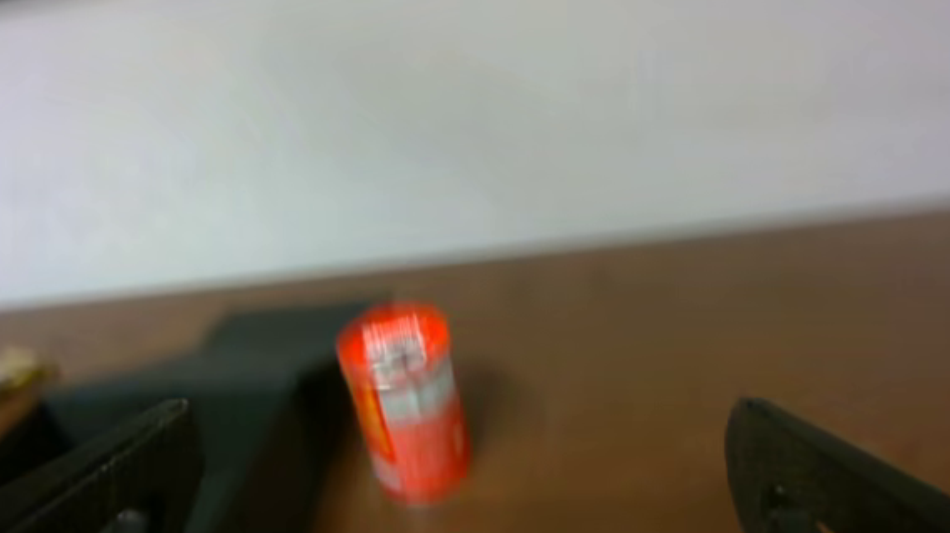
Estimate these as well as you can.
- how far r the fingers from the red can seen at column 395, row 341
Use mm. Roughly is fine. Leave out the unit.
= 258
